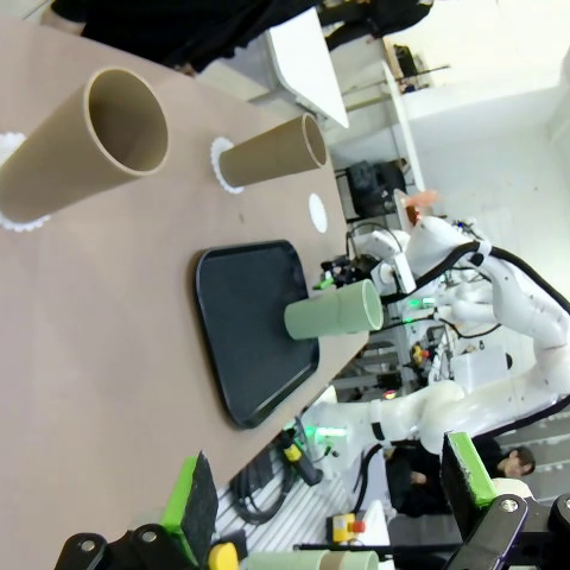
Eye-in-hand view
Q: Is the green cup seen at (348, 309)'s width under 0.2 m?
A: yes
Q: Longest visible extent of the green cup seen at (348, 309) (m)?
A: 0.176 m
